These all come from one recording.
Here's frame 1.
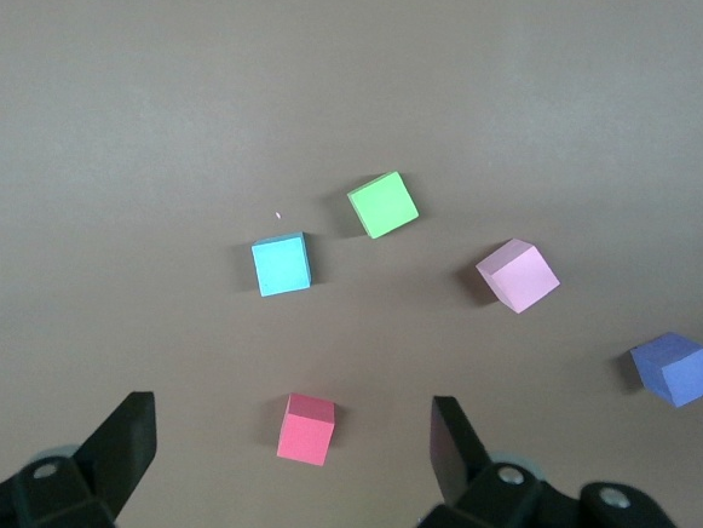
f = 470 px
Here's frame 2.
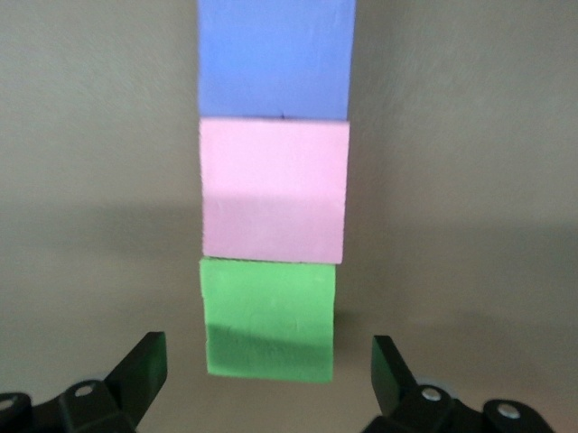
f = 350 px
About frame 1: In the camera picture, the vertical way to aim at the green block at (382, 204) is up.
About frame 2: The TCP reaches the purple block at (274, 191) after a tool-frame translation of 0.003 meters to the right, 0.076 meters up and 0.015 meters back.
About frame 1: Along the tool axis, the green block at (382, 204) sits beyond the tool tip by 0.385 meters.
